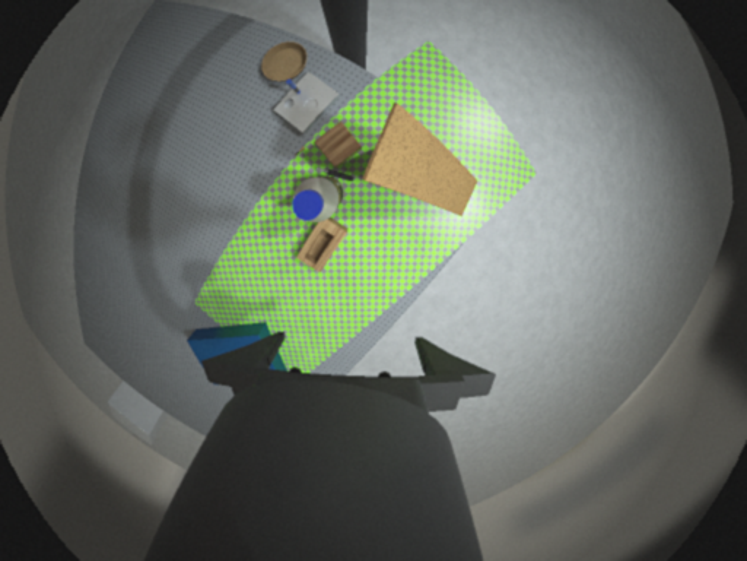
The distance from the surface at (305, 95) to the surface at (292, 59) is 7.7cm.
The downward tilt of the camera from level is 65 degrees.
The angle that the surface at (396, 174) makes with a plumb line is 41 degrees.
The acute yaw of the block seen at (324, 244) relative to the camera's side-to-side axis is 54 degrees.
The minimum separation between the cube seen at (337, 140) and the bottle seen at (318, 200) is 1.5cm.
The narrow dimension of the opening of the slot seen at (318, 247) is 2.2cm.
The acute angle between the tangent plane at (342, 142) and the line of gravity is 90 degrees.
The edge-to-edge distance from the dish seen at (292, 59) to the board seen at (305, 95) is 1.0cm.
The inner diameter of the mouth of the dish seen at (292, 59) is 6.7cm.
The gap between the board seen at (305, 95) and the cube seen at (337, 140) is 2.8cm.
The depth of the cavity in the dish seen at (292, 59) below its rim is 1.5cm.
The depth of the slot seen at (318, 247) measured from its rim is 2.3cm.
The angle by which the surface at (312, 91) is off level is 1 degree.
